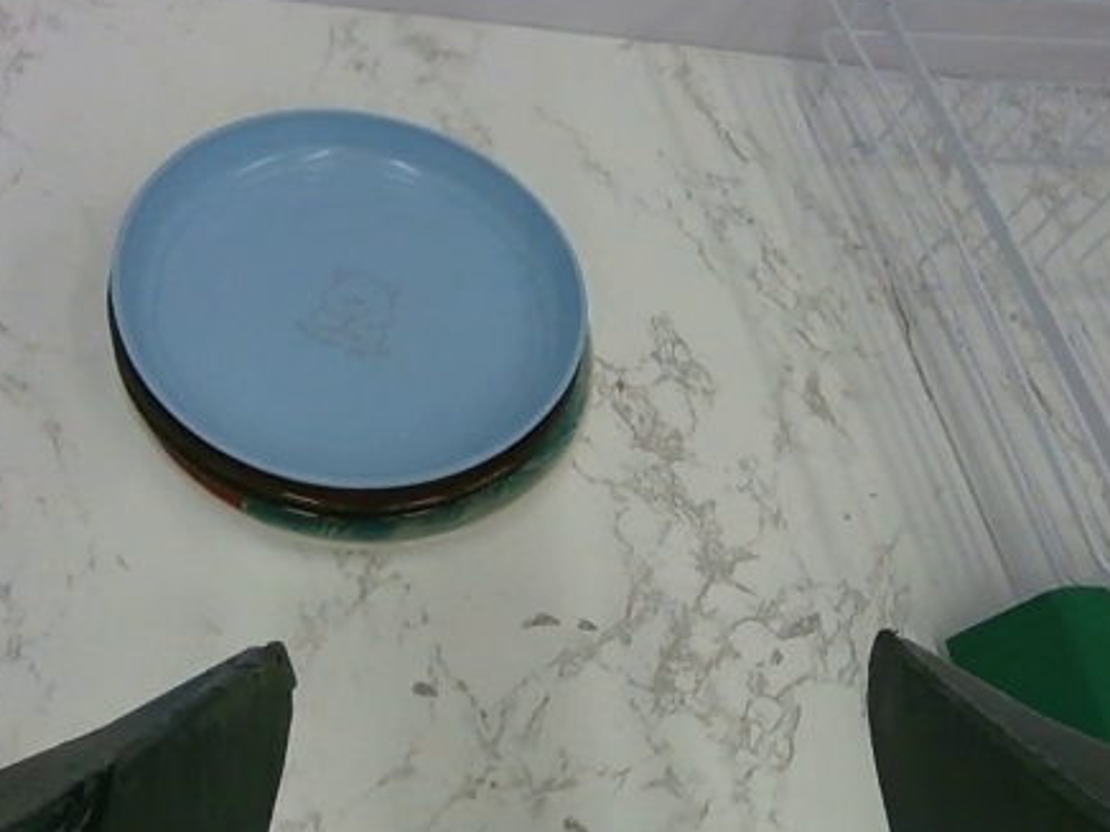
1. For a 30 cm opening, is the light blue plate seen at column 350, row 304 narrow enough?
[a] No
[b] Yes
[b]
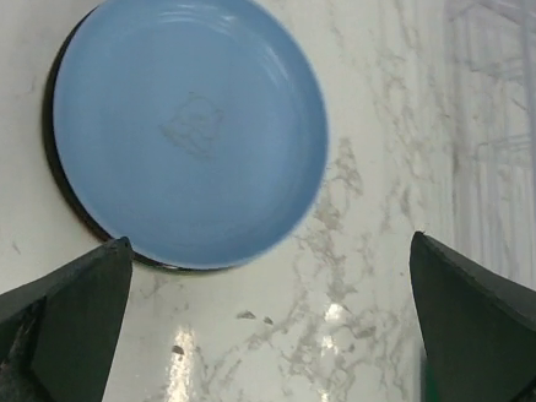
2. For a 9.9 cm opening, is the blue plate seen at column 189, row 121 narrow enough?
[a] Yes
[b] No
[b]
